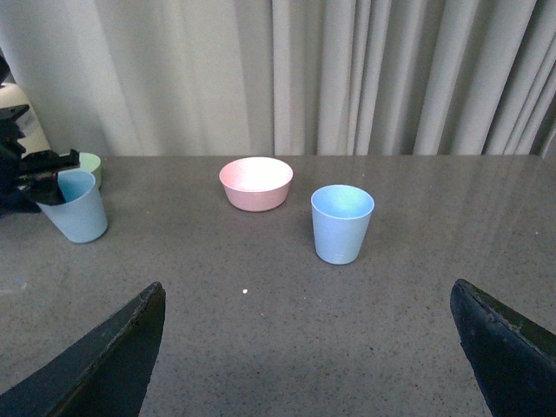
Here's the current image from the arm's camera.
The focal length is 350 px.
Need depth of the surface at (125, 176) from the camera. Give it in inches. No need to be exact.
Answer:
Approximately 27 inches.
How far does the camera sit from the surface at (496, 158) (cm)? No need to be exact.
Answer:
Approximately 76 centimeters.
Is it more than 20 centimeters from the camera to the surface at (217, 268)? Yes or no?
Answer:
Yes.
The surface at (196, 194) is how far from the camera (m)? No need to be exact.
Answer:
Approximately 0.62 meters.
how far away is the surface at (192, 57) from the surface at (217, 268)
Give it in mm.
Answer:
Approximately 426 millimeters.
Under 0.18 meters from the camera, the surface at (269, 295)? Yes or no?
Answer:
No.
